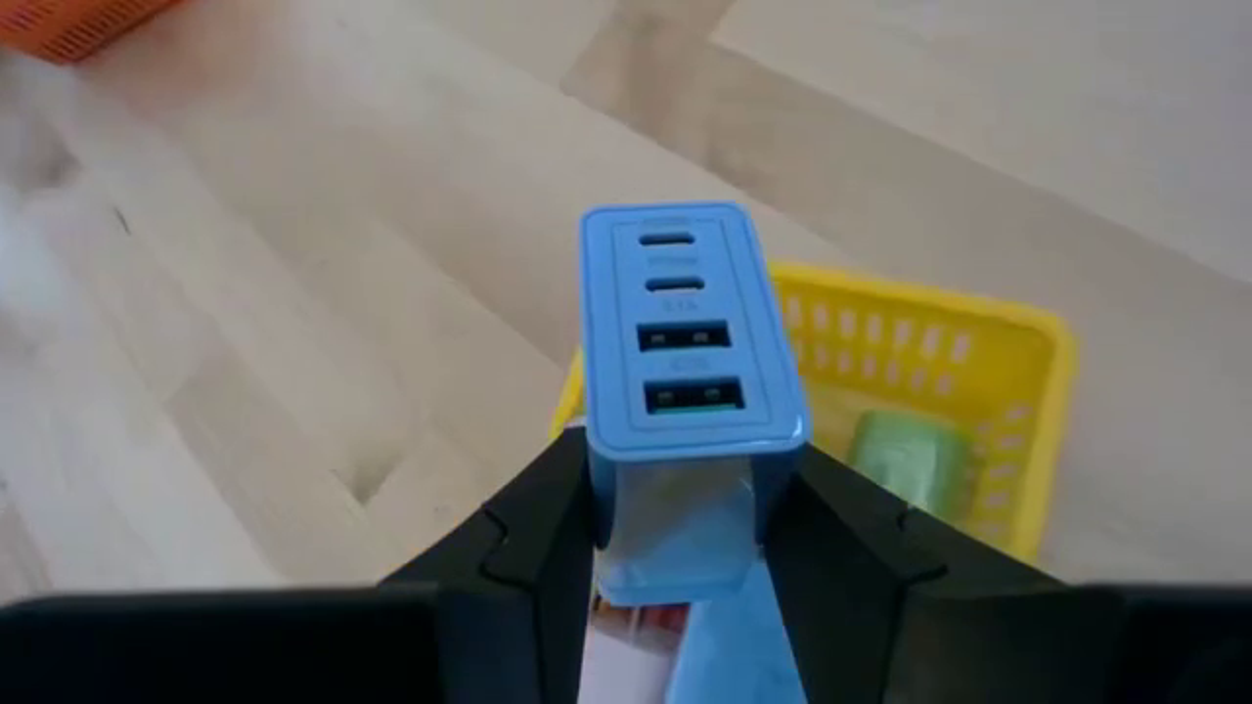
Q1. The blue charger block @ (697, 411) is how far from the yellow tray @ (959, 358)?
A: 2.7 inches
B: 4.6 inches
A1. B

